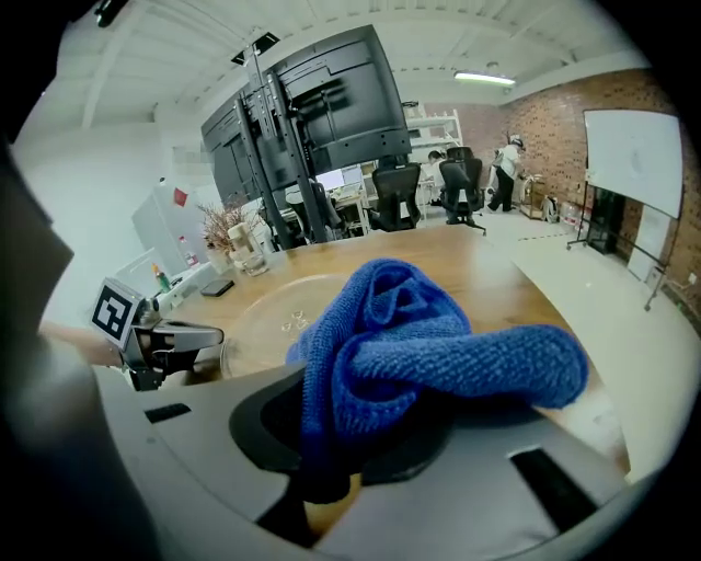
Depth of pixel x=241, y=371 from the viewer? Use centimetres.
18 cm.
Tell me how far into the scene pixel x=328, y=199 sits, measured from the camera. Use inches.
72 in.
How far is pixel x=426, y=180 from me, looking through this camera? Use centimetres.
228 cm.
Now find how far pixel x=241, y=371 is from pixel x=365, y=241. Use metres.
0.44 m.
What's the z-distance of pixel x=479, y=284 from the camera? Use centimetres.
22 cm.
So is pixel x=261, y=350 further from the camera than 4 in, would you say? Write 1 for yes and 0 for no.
1
